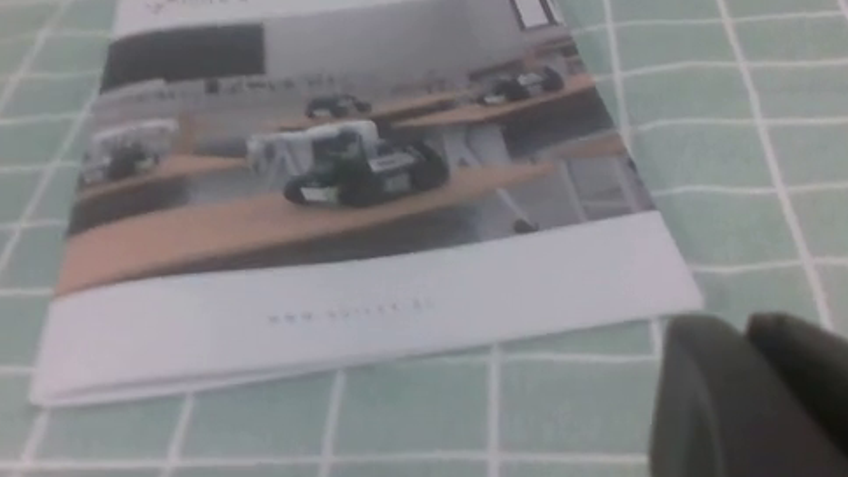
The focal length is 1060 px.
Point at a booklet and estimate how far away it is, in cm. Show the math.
Location: (367, 163)
Edge pixels: (76, 202), (612, 121)
Span in pixels = sqrt((612 - 76)^2 + (202 - 121)^2) = 542 px
Physical span: about 20.7 cm
Depth = focal length * physical span / span in pixels = 1060 * 20.7 / 542 = 40.5 cm
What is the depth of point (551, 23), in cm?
46.4
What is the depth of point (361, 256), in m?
0.36
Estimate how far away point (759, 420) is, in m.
0.09
